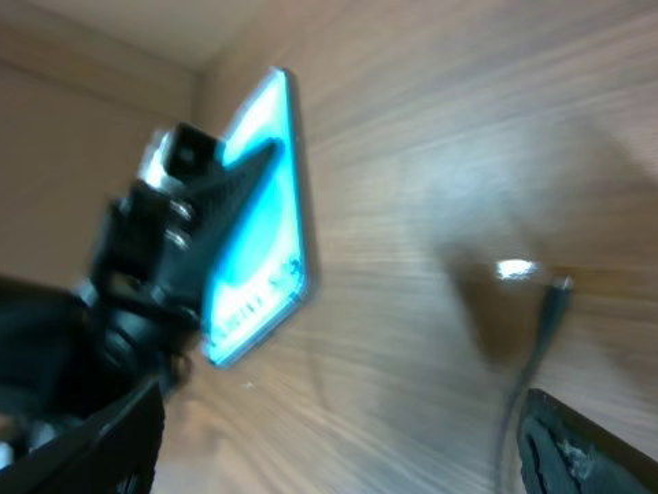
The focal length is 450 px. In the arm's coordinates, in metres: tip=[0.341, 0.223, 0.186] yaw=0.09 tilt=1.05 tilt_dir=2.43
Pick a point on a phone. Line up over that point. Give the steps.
Phone: at (258, 286)
Where the gripper would land: (654, 381)
Offset right in the image ≈ -0.068 m
Offset up in the image ≈ 0.035 m
Image right, in the arm's axes = (cos(yaw), sin(yaw)) = (cos(0.09), sin(0.09)) = (0.996, 0.090)
Image up, in the arm's axes = (-sin(yaw), cos(yaw)) = (-0.090, 0.996)
Move = offset right × image right + offset up × image up = -0.068 × (0.996, 0.090) + 0.035 × (-0.090, 0.996) = (-0.071, 0.029) m
New position = tip + move = (0.341, 0.223) + (-0.071, 0.029) = (0.270, 0.252) m
Distance to move = √((-0.071)² + 0.029²) = 0.077 m
Lined up already (within 0.02 m)? 0.077 ≥ 0.02, so no
